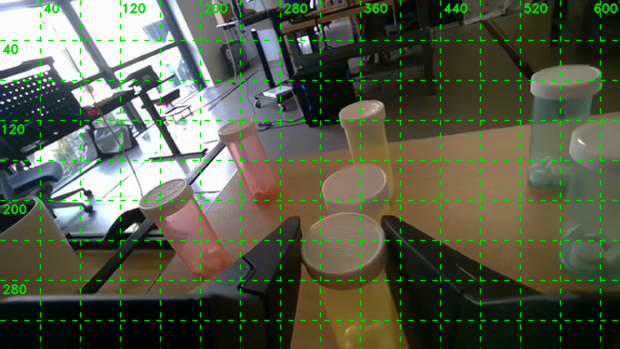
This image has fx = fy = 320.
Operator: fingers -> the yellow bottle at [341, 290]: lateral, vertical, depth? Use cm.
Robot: Left: 0 centimeters, down: 1 centimeter, back: 2 centimeters
